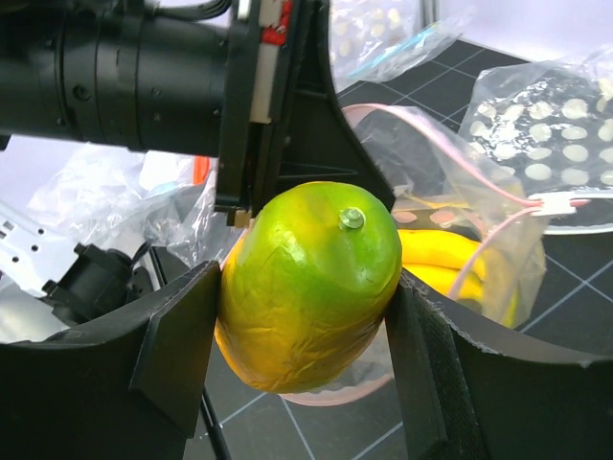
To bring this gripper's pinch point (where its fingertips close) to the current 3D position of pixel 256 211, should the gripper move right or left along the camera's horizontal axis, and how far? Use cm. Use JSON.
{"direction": "left", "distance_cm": 2.1}

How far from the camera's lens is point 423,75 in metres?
0.695

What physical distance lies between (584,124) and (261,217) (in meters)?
0.562

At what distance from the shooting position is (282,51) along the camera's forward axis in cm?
13.2

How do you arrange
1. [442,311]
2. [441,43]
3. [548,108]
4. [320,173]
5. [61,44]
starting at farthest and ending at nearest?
[441,43] > [548,108] > [320,173] > [61,44] > [442,311]

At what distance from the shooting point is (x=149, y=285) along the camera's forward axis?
0.546 metres

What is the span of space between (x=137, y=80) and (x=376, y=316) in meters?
0.118

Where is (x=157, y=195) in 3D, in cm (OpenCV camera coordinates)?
(-22.3, -5.1, 55.3)

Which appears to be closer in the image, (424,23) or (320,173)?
(320,173)

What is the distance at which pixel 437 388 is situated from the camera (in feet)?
0.282

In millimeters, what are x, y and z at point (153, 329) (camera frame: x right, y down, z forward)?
(-34, 22, 83)

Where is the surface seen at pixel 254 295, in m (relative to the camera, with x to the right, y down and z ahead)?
(-0.016, 0.020, 0.115)

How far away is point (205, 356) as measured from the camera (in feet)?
0.408

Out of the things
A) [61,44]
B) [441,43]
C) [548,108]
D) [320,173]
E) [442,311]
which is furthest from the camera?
[441,43]

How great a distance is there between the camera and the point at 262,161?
0.160 meters

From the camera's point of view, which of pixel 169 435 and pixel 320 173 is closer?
pixel 169 435

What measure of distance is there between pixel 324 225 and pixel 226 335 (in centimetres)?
5.6

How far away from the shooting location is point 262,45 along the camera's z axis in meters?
0.130

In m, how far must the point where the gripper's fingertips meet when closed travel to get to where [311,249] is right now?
0.046

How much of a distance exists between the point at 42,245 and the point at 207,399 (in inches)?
9.25

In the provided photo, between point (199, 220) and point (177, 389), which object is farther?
point (199, 220)

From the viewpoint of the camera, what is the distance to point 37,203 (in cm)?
52.3

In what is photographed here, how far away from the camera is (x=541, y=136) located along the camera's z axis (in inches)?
20.10

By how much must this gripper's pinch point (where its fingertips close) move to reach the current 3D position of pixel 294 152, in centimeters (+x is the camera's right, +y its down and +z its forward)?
(-0.4, -5.4, 2.8)

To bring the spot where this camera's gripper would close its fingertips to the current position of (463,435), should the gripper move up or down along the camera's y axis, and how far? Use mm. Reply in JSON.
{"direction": "down", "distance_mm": 23}

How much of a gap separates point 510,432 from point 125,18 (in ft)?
0.536

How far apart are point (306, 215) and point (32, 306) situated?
2.152ft
